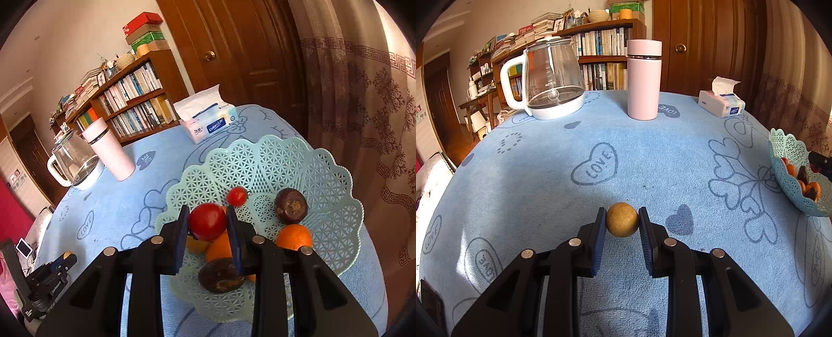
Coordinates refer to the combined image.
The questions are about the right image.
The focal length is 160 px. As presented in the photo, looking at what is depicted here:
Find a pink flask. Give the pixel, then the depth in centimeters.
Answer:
[643,80], 25.4 centimeters

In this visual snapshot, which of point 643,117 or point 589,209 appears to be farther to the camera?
point 643,117

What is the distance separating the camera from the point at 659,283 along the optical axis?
106 mm

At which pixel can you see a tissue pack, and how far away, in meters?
[722,99], 0.316 meters

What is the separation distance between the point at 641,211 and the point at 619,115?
0.256 m

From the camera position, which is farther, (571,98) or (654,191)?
(571,98)

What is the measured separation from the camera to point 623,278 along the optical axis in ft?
0.362

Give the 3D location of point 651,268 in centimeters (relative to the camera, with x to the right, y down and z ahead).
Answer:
(1.5, 4.9, 6.9)

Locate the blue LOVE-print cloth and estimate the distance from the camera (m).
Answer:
(597,144), 0.239 m

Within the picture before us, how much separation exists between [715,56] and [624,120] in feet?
3.373

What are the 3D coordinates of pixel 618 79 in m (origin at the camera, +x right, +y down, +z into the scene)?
(-0.027, -0.604, 0.929)

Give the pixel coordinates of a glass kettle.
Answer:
(551, 77)

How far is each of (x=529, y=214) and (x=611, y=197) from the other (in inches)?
3.74

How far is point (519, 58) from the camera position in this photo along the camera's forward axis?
230 millimetres

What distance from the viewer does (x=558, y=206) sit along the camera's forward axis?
0.161m

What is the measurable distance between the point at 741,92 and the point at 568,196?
4.204 ft

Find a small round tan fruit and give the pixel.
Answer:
[622,220]

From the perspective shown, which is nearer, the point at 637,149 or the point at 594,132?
the point at 637,149

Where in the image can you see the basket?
[791,153]

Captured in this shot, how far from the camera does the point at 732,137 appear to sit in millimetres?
263

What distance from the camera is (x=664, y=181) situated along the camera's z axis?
0.623 ft

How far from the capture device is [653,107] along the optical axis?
0.298m

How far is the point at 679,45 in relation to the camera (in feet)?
2.579
